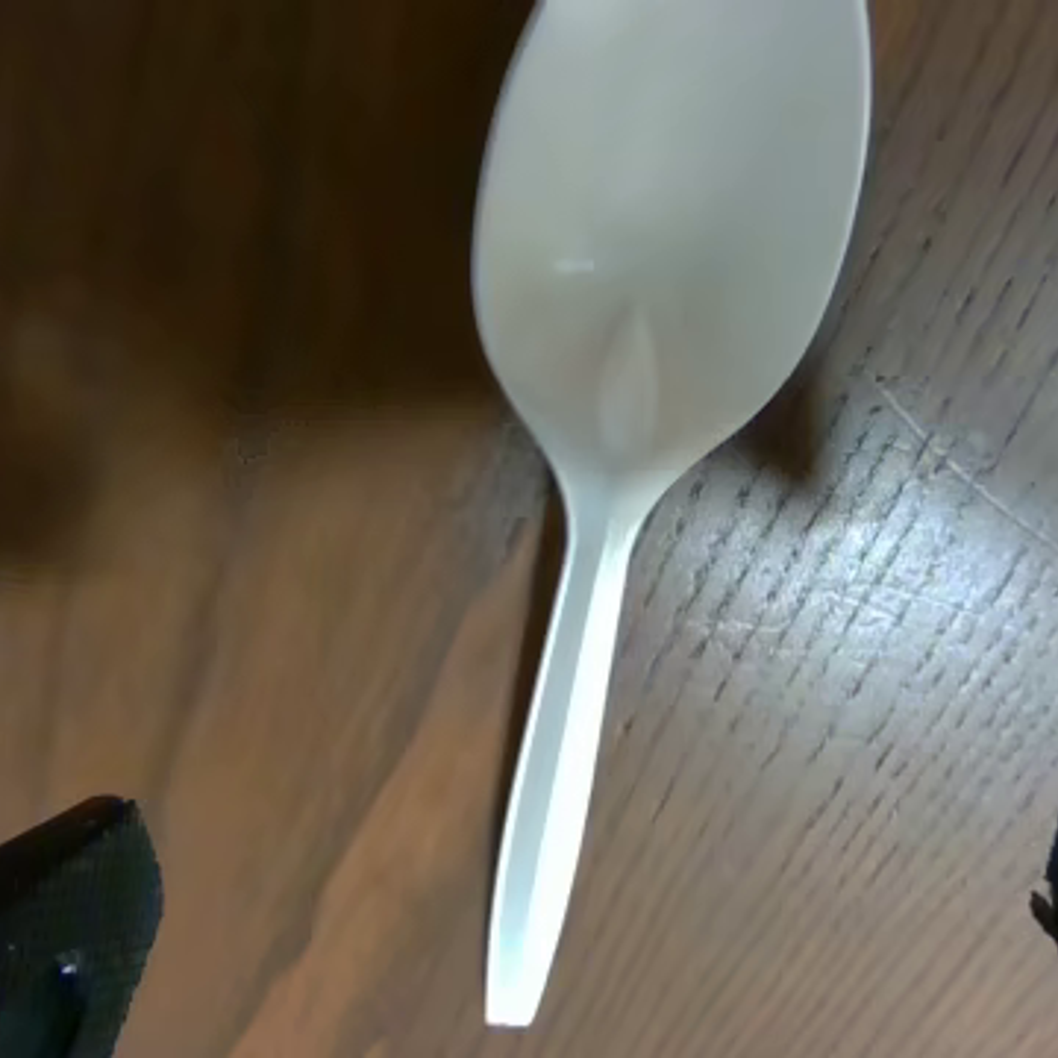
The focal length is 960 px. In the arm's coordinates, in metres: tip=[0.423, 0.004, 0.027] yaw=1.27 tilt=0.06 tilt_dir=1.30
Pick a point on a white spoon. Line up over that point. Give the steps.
White spoon: pixel (683, 113)
Going straight down, the gripper lands at: (568, 667)
Error right in the picture ≈ 0.011 m
Error up in the picture ≈ 0.068 m
Picture right, in the arm's axes = (cos(yaw), sin(yaw)) = (cos(1.27), sin(1.27)) = (0.296, 0.955)
Picture up, in the arm's axes = (-sin(yaw), cos(yaw)) = (-0.955, 0.296)
Move = error right · picture right + error up · picture up = 0.011 · (0.296, 0.955) + 0.068 · (-0.955, 0.296) = (-0.062, 0.031) m
New position = tip + move = (0.423, 0.004) + (-0.062, 0.031) = (0.361, 0.035) m
Distance to move = √((-0.062)² + 0.031²) = 0.069 m
Lined up already (within 0.02 m)? 0.069 ≥ 0.02, so no
